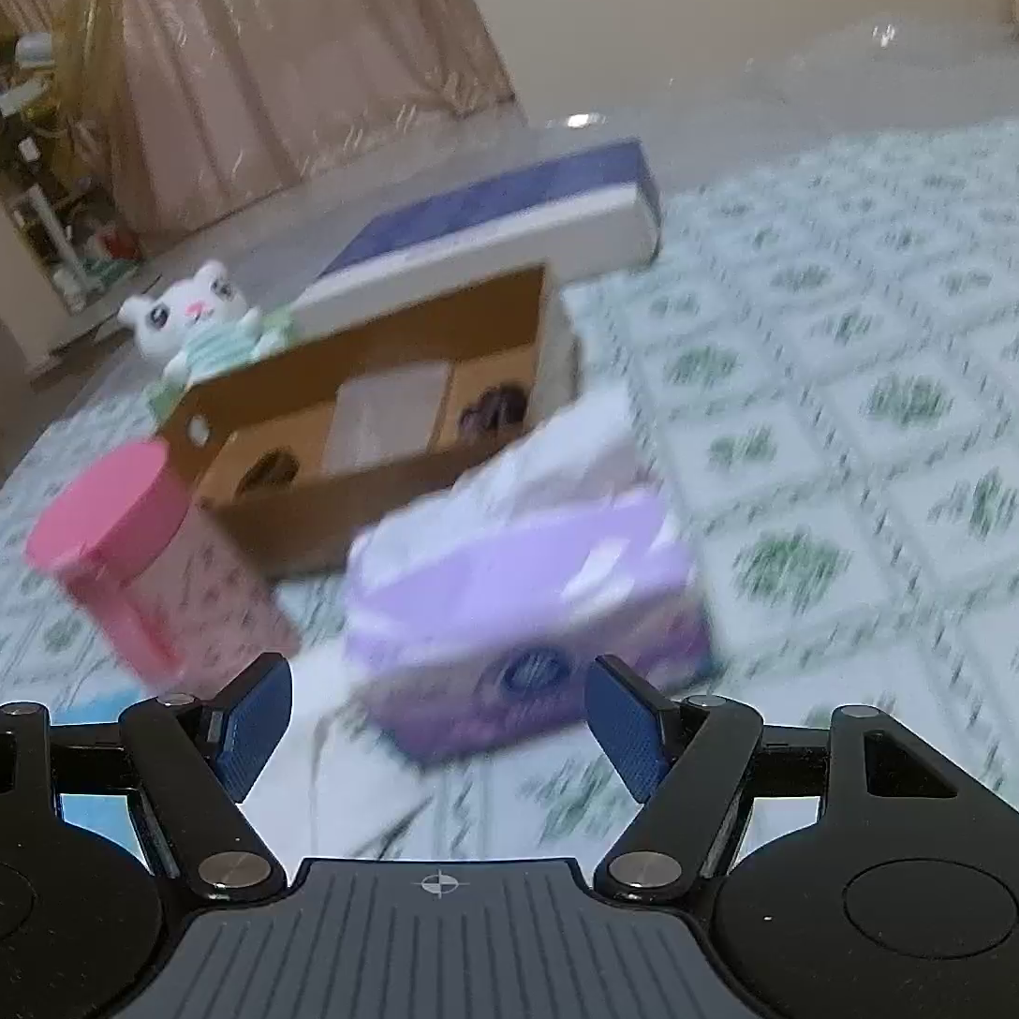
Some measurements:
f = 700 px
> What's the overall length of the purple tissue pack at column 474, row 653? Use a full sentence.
The estimated length of the purple tissue pack at column 474, row 653 is 0.124 metres.
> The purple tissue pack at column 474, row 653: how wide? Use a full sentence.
From the image, the width of the purple tissue pack at column 474, row 653 is estimated at 0.081 metres.
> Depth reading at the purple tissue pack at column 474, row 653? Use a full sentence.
From the viewpoint of this photo, the purple tissue pack at column 474, row 653 is 0.242 metres away.
